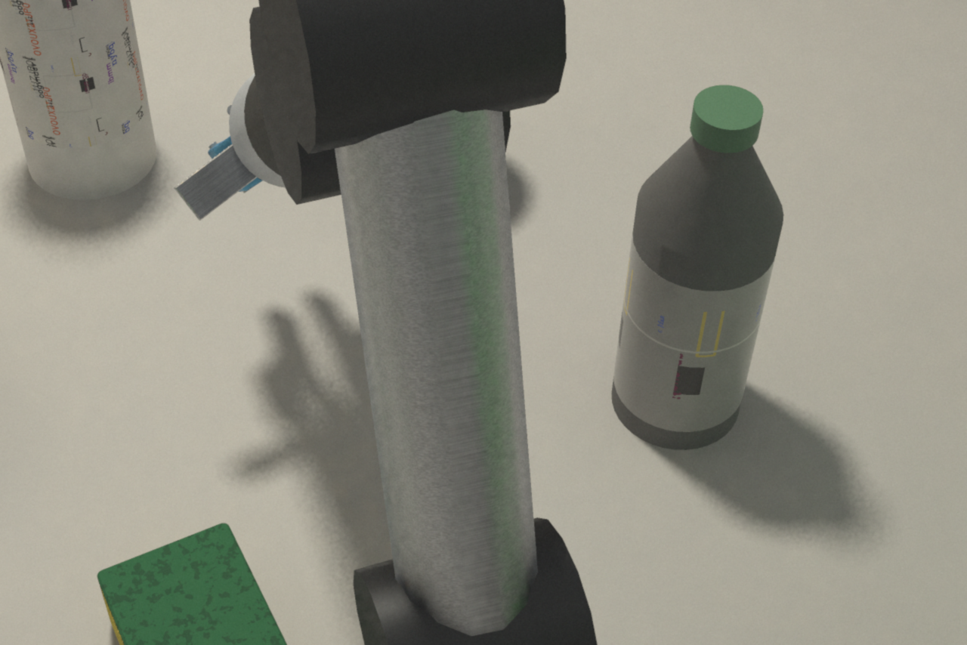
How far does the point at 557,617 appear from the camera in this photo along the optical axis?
1.768 ft

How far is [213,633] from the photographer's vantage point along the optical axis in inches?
25.89

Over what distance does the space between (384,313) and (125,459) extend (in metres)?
0.342

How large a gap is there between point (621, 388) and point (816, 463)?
0.106 m

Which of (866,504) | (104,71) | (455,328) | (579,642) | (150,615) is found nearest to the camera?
(455,328)

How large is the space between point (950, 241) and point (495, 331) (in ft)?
1.619

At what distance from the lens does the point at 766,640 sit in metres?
0.707

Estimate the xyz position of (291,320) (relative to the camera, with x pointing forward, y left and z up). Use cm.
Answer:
(83.4, 10.5, 0.1)

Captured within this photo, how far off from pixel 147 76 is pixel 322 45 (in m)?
0.602

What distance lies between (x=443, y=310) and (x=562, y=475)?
320 millimetres

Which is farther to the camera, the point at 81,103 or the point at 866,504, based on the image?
the point at 81,103

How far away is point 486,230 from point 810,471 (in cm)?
37.1

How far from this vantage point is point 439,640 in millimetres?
529

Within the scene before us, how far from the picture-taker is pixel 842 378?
2.675 feet

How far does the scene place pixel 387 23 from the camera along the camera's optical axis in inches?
15.97

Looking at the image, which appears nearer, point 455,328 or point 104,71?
point 455,328

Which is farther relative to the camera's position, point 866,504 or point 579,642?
point 866,504

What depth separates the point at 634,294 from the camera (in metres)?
0.725

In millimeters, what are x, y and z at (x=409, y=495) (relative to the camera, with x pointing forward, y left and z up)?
(506, 24, -57)

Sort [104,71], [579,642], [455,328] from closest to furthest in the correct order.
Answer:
[455,328] < [579,642] < [104,71]

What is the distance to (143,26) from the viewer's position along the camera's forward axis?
1007 mm

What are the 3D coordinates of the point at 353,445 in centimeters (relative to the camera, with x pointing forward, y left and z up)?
(77.8, 6.6, -6.2)

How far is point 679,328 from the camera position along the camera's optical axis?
2.345ft
